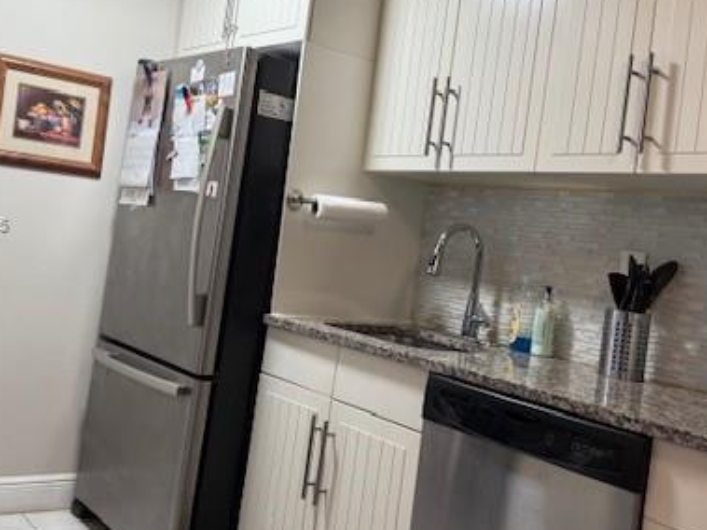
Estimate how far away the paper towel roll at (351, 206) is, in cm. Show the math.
Opposite edges: (305, 206), (388, 211)
Physical size ~ 27.9 cm
Size in the image = sqrt((388 - 305)**2 + (211 - 206)**2) = 83 px
Focal length ~ 820 px
Depth = focal length * physical size / size in the image = 820 * 27.9 / 83 = 275.6 cm
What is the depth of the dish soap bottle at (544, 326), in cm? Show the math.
Opposite edges: (545, 285), (541, 357)
Physical size ~ 22.2 cm
Size in the image = sqrt((545 - 541)**2 + (357 - 285)**2) = 72 px
Depth = focal length * physical size / size in the image = 820 * 22.2 / 72 = 252.8 cm
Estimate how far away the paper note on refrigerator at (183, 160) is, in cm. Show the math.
Opposite edges: (187, 137), (184, 190)
Physical size ~ 18.6 cm
Size in the image = sqrt((187 - 184)**2 + (190 - 137)**2) = 53 px
Depth = focal length * physical size / size in the image = 820 * 18.6 / 53 = 287.8 cm
